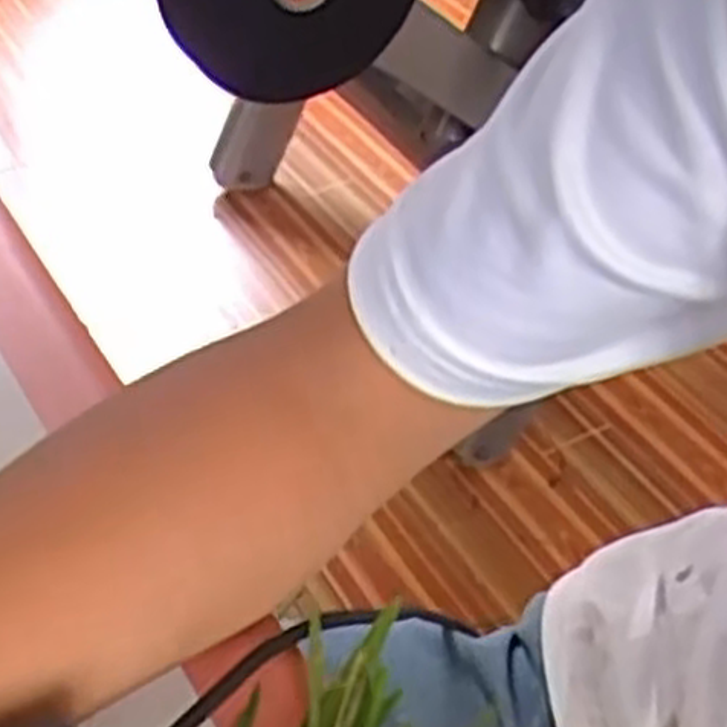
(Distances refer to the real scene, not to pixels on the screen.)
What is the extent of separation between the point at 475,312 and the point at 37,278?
0.754ft

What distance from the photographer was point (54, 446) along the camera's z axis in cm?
29.4

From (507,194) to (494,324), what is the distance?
31mm

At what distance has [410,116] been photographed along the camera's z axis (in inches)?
53.37

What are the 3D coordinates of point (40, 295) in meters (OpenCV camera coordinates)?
(-0.126, -0.027, 0.437)

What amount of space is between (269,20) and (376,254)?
72.8cm

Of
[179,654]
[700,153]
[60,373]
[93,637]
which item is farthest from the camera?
[60,373]

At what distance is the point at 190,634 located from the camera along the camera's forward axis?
0.961 feet

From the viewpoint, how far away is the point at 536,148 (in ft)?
0.842

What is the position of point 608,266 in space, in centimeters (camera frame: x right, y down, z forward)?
(5.3, -2.1, 25.7)

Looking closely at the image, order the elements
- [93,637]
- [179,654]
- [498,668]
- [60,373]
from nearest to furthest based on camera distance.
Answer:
[93,637]
[179,654]
[60,373]
[498,668]

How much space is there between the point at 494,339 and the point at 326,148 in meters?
1.593

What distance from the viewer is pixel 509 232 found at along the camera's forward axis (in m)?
0.264

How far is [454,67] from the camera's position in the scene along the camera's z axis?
127.7cm

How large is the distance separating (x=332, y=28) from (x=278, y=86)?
71 millimetres

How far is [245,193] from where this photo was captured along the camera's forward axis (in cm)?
177.2

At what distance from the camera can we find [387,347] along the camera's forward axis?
0.294 m

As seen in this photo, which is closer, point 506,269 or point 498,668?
point 506,269

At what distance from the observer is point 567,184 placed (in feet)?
0.820

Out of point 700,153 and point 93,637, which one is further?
point 93,637

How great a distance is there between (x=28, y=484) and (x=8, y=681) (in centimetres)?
5.1

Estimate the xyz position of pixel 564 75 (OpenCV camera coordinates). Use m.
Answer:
(0.044, -0.063, 0.255)

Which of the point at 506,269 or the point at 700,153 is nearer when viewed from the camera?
the point at 700,153
